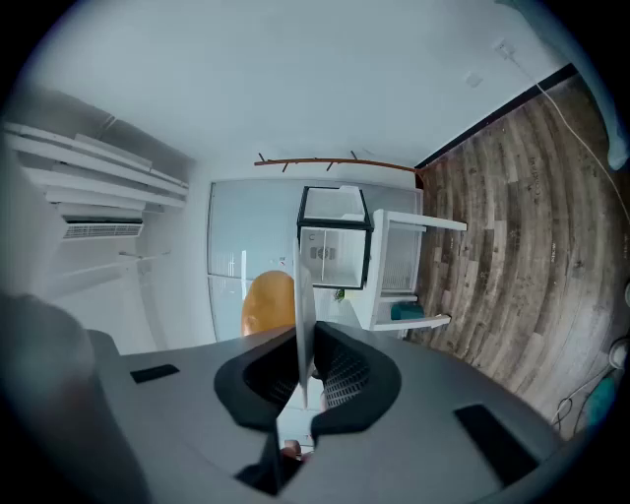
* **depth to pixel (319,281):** 1005 millimetres.
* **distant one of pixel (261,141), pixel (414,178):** Pixel (414,178).
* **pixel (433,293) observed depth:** 1131 millimetres.
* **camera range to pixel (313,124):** 931 millimetres.
